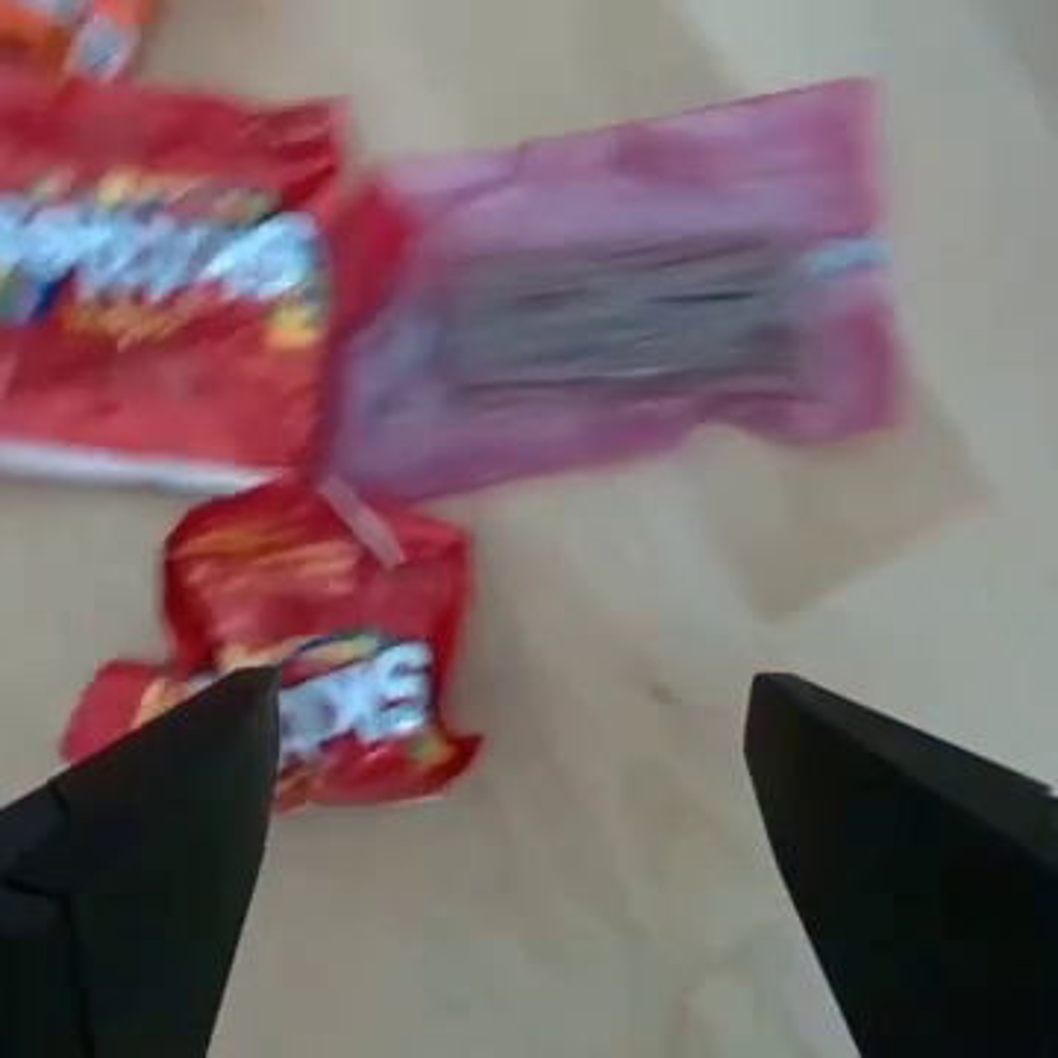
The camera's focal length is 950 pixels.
### If the arm was aimed at the mauve packet at pixel (x=630, y=295) but stopped at the larger red packet at pixel (x=124, y=274), on which side of its target did it miss, left or right? Format: JSON
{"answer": "left"}

### Turn the picture a quarter turn clockwise: would the mauve packet at pixel (x=630, y=295) be below or above the larger red packet at pixel (x=124, y=274)? Format: JSON
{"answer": "below"}

